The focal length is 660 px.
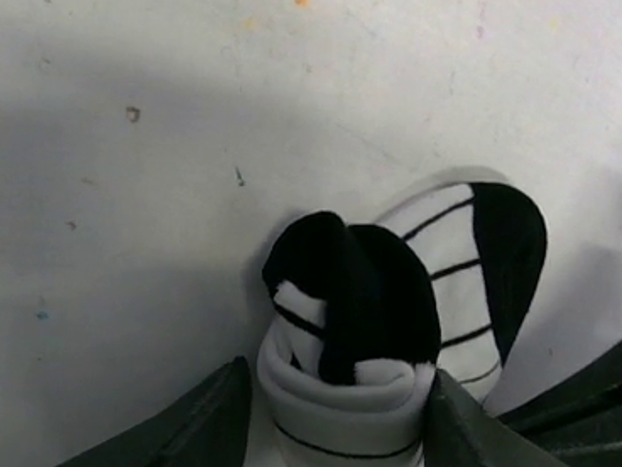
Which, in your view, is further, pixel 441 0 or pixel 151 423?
pixel 441 0

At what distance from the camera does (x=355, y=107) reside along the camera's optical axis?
0.514 feet

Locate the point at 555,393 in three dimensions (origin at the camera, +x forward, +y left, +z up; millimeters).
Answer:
(178, -69, -45)

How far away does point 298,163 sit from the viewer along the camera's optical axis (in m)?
0.150

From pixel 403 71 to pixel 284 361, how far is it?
0.076 metres

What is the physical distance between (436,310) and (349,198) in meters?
0.035

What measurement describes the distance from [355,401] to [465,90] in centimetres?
9.2

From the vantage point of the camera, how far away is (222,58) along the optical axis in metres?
0.134

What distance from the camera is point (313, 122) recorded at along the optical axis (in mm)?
150

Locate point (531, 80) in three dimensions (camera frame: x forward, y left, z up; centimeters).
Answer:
(19.4, -6.5, 4.5)

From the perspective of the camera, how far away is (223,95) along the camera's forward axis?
13.6cm

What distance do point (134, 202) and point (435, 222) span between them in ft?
0.255

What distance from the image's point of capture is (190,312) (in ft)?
0.463

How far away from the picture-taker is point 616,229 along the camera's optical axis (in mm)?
246

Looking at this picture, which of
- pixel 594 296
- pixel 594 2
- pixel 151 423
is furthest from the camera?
pixel 594 296

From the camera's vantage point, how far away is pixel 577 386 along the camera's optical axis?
0.179 meters

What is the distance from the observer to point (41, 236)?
0.394ft

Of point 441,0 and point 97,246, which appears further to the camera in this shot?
point 441,0

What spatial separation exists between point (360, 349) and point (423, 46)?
78 mm

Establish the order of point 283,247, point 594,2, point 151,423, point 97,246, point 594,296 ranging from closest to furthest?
point 151,423 < point 97,246 < point 283,247 < point 594,2 < point 594,296

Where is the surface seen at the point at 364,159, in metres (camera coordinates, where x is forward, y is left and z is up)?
(0.162, -0.013, 0.017)

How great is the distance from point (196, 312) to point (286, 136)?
1.67 inches
